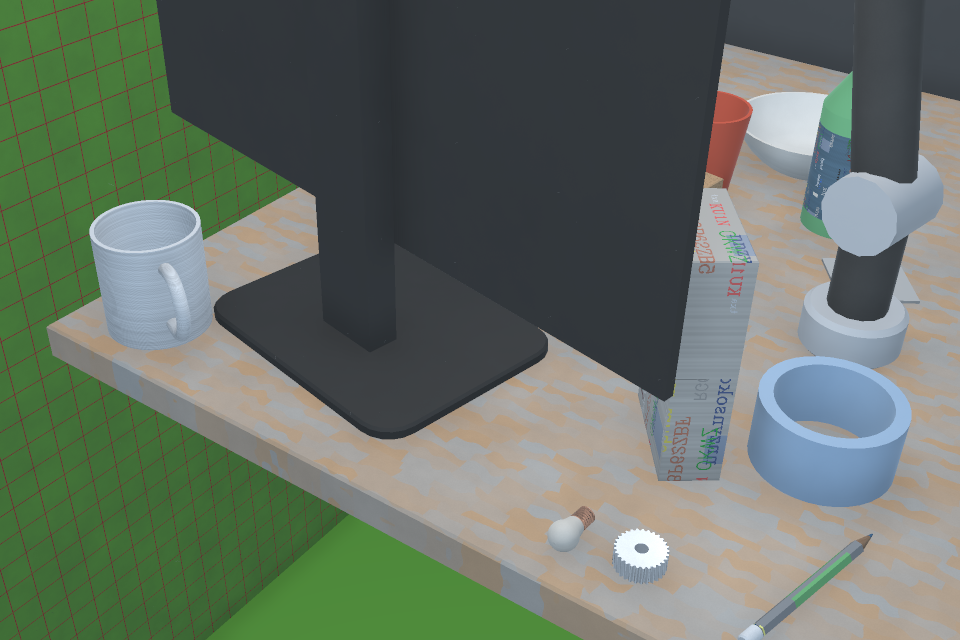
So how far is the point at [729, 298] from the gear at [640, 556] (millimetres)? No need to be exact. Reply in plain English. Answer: Approximately 157 millimeters.
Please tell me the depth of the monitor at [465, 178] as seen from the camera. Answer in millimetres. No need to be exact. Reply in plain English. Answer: I'd say 720 millimeters.
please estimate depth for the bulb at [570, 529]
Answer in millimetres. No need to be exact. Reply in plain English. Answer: 678 millimeters.
